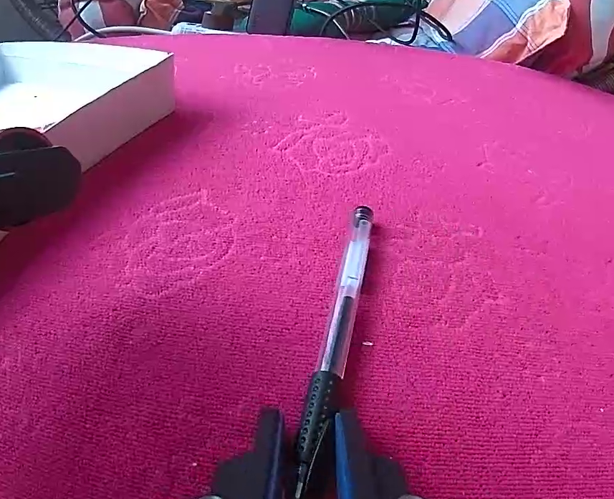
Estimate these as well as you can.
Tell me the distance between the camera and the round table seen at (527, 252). It's about 0.182 m away.
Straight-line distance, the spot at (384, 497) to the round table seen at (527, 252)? The distance is about 0.142 m.
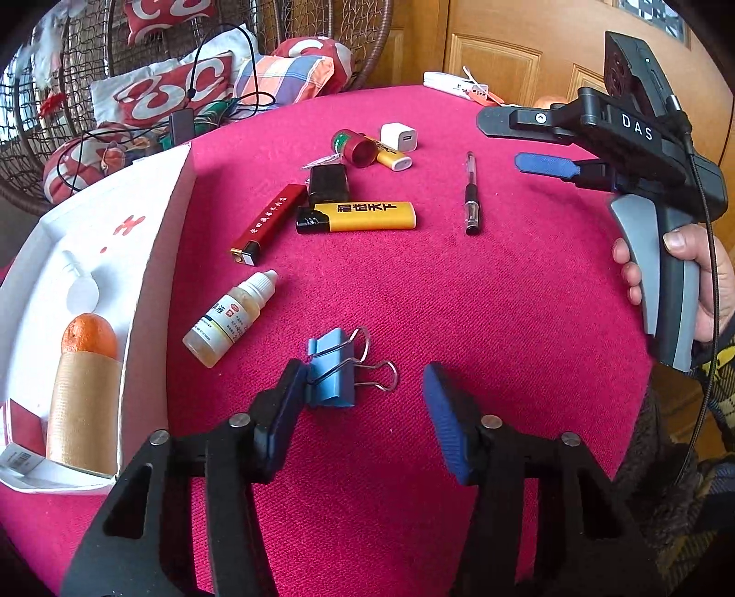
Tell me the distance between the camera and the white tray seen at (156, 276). It's about 0.126 m away.
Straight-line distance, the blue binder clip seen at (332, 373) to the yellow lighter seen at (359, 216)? The distance is about 0.106 m.
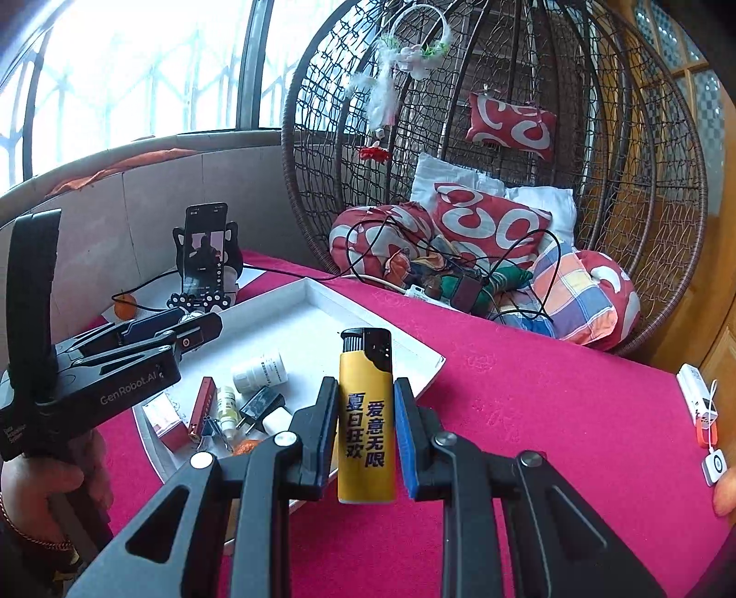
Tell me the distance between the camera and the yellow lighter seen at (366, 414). It's about 0.105 m away.
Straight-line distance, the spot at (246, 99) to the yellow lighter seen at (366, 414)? The distance is about 0.906 m.
